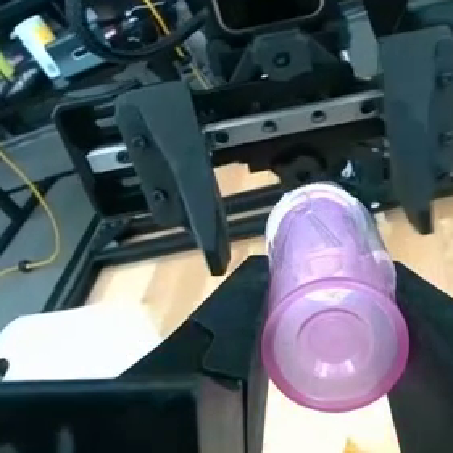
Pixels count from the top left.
Prompt: camera to the translucent pink bottle at [336, 337] distance pls
Use m. Reply in plain English.
Response: Its depth is about 0.078 m.

Prompt: The translucent pink bottle at [336, 337]: how wide? Use m. Reply in plain English.
Response: Probably around 0.019 m.

